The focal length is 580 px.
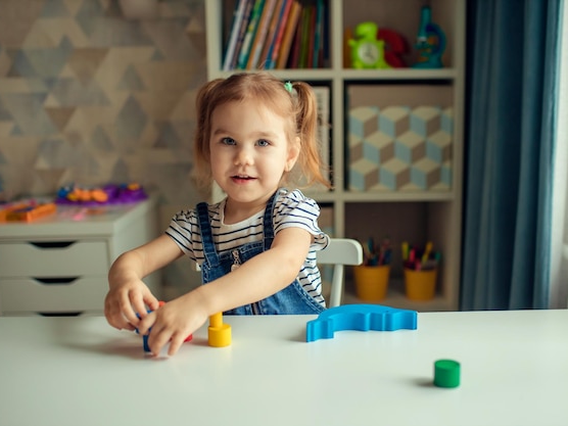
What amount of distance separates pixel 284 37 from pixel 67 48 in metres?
0.83

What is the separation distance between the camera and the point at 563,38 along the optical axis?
50.8 inches

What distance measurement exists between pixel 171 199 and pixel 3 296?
2.35ft

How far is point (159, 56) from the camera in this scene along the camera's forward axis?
7.07 feet

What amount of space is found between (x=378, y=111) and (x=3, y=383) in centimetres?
148

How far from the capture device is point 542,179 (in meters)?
1.35

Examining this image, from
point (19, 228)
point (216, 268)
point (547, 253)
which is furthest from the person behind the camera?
point (19, 228)

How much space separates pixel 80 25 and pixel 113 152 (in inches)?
18.7

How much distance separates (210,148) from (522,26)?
1.04m

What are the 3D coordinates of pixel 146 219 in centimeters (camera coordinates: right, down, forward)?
(-48, 2, 207)

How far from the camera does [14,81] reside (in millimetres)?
2165

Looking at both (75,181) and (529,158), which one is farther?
(75,181)

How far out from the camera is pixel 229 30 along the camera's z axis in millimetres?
2114

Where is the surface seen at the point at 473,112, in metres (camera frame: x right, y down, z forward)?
(0.59, -0.31, 1.80)

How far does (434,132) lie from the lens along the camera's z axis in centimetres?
188

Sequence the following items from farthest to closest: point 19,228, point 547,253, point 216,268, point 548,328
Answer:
point 19,228
point 547,253
point 216,268
point 548,328

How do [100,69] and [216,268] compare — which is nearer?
[216,268]

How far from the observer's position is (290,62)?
197cm

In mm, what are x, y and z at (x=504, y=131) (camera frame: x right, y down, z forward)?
(592, -220, 1562)

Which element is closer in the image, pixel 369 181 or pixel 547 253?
pixel 547 253

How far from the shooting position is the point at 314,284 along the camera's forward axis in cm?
104

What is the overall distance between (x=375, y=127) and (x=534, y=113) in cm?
58

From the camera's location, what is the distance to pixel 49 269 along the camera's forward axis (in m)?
1.72
